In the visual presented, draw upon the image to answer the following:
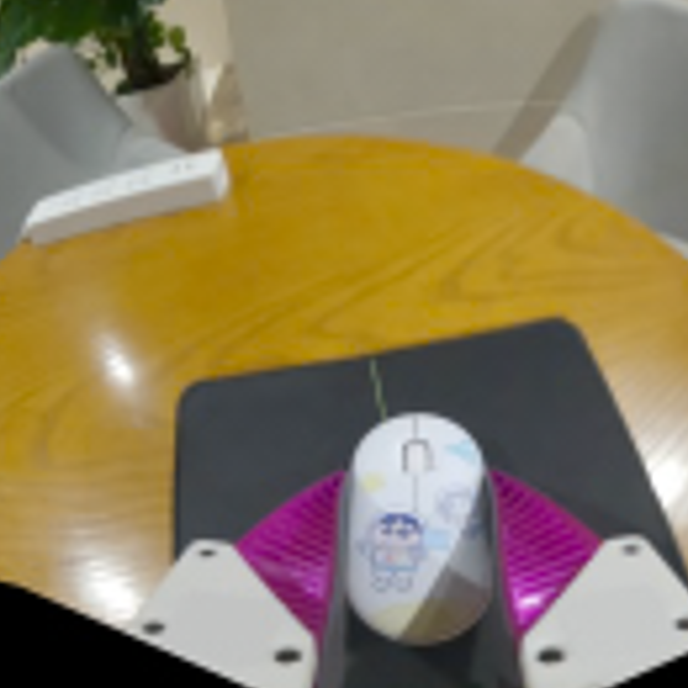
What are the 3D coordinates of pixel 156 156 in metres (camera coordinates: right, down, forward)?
(-0.364, -0.333, 0.762)

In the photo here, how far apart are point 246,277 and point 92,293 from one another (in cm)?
14.6

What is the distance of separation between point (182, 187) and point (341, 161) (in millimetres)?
149

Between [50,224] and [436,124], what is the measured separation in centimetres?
74.1

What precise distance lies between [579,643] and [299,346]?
23.8 centimetres

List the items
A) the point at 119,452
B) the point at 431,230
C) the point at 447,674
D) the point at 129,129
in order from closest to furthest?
the point at 447,674 → the point at 119,452 → the point at 431,230 → the point at 129,129

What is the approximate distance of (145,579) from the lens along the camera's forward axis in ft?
0.685

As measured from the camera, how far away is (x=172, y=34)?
1.297 meters

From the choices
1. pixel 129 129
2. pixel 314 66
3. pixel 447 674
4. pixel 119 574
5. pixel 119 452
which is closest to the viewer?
pixel 447 674

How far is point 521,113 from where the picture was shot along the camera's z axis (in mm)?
832

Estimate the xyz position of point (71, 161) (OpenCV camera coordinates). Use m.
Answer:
(-0.648, -0.385, 0.859)

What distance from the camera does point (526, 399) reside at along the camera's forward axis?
9.38 inches

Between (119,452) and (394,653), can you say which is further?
(119,452)

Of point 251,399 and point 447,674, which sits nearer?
point 447,674

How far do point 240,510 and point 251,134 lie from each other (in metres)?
0.780

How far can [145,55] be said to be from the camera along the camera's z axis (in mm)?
1279

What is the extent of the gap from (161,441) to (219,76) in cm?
312.2

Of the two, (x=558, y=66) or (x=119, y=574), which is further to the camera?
(x=558, y=66)

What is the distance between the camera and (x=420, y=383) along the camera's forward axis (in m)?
0.256

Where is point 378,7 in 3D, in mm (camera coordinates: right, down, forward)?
(34, -575, 647)

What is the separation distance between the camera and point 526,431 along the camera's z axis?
0.745 feet

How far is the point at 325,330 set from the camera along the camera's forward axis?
0.290 m

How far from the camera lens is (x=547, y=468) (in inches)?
8.38
